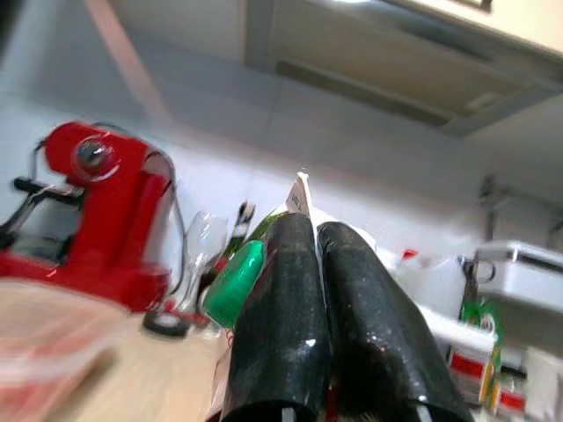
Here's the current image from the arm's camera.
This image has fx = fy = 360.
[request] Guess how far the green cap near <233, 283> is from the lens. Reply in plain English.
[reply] In camera coordinates, the green cap near <233, 283> has a depth of 3.7in.
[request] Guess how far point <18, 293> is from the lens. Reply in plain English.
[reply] In camera coordinates, point <18, 293> has a depth of 13.8in.
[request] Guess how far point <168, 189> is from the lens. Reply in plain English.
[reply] In camera coordinates, point <168, 189> has a depth of 26.4in.
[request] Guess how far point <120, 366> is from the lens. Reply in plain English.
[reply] In camera coordinates, point <120, 366> has a depth of 14.3in.
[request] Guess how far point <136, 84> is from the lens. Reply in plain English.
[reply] In camera coordinates, point <136, 84> has a depth of 32.7in.
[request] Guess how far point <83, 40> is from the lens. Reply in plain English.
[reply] In camera coordinates, point <83, 40> has a depth of 33.0in.
